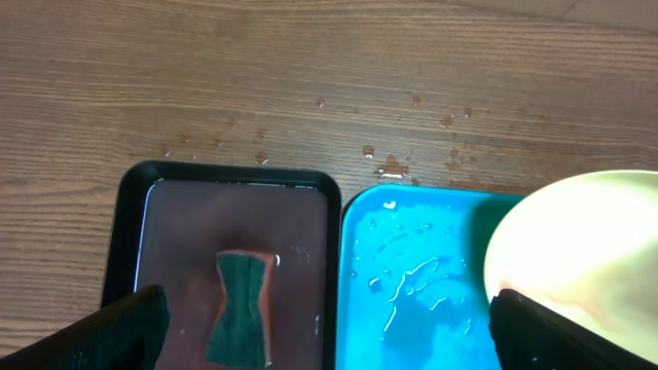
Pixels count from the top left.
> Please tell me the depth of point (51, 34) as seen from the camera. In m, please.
0.339 m or so.
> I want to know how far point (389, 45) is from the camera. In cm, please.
It's about 37.5 cm away.
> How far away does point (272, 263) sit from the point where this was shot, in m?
Maybe 0.310 m.
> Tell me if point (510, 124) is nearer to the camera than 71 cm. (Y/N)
Y
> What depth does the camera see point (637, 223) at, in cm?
Looks like 27.3 cm.
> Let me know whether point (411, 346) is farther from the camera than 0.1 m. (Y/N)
Y
